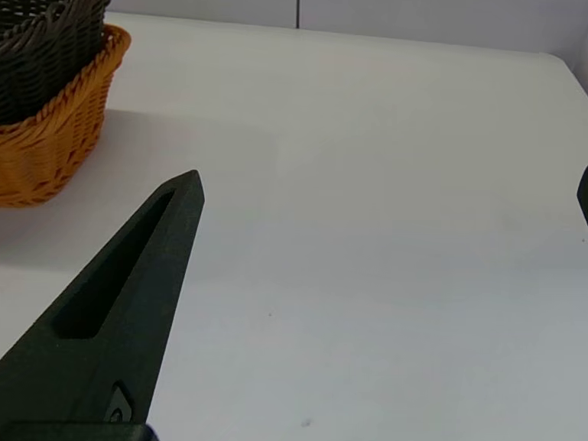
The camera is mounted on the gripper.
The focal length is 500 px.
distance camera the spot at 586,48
65.8 cm, roughly.
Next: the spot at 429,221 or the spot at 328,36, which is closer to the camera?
The spot at 429,221, it seems.
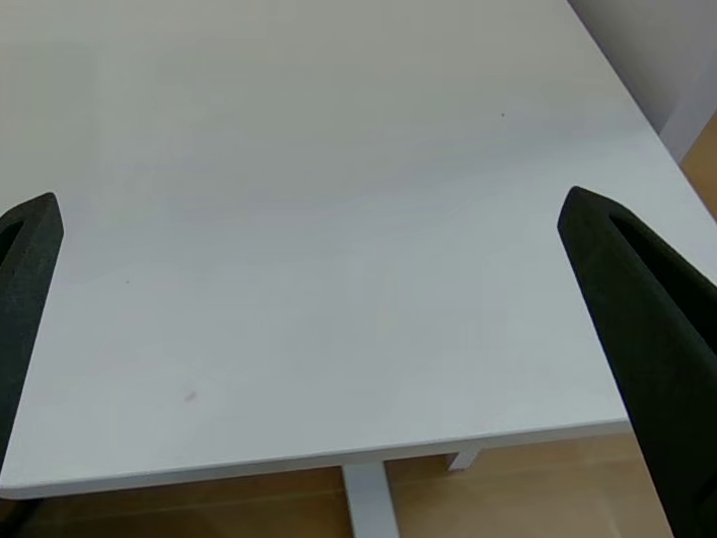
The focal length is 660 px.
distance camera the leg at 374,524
89.9 cm, roughly.
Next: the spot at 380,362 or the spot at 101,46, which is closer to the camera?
The spot at 380,362, it seems.
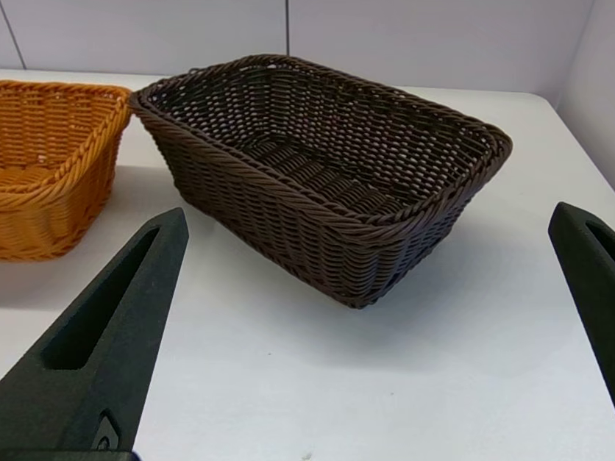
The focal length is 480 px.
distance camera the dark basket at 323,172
50.3 cm, roughly.
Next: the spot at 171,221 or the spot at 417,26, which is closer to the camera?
The spot at 171,221, it seems.
